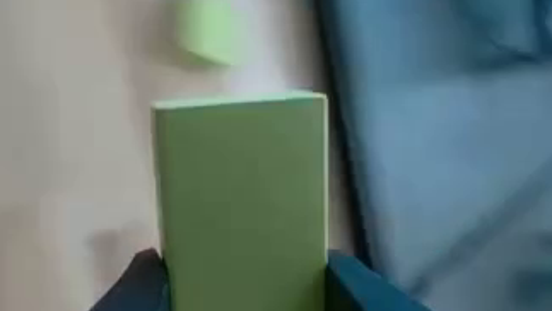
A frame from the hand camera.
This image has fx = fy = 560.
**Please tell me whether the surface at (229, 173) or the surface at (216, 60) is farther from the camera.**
the surface at (216, 60)

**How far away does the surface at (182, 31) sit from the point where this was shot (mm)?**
260 mm

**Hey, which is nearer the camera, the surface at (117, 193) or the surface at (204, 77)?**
the surface at (117, 193)

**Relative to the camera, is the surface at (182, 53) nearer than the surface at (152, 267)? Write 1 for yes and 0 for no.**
0

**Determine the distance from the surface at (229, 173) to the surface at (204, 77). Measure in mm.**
189 mm

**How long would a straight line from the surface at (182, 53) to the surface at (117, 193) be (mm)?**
75 mm

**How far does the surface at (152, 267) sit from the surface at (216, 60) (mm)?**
187 mm

